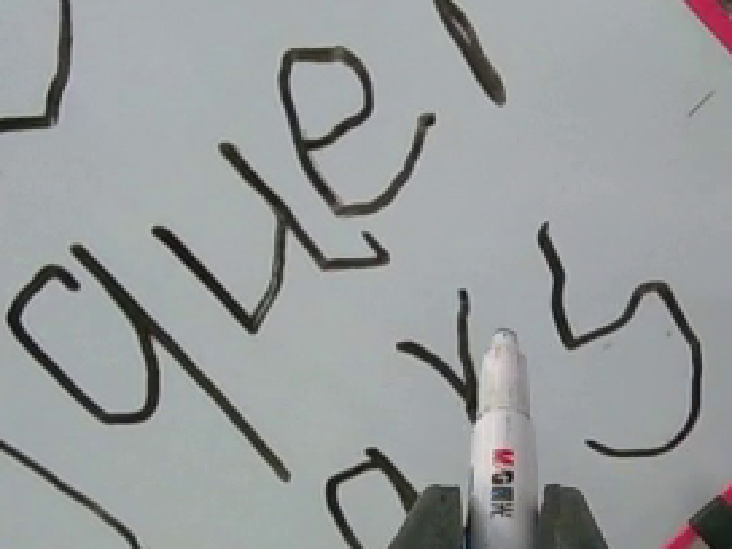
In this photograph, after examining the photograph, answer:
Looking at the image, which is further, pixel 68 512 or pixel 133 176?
pixel 68 512

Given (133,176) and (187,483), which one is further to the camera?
(187,483)

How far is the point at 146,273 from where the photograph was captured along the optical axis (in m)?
0.290

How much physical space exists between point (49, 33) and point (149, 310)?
2.83 inches

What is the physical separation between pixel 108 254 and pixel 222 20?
0.218ft

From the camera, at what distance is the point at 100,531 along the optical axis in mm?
315

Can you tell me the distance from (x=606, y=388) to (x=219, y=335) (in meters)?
0.110

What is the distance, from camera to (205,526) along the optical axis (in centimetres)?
31.6

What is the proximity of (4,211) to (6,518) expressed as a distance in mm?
90

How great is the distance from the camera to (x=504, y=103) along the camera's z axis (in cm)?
27.7

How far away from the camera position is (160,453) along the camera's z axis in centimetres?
30.7

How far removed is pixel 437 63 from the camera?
27.4cm

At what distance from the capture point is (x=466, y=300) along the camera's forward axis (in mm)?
294

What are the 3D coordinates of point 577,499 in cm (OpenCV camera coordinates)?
(2.7, 2.9, 13.2)

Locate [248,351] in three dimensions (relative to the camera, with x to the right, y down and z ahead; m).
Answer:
(-0.031, 0.021, 0.298)

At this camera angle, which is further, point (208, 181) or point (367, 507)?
point (367, 507)

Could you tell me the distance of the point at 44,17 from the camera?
26.8 centimetres

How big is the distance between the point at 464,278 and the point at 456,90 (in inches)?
2.00

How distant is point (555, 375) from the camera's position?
30.1 cm

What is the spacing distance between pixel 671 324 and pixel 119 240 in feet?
0.496

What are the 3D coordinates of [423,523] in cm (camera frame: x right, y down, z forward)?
(0.7, 3.0, 12.5)
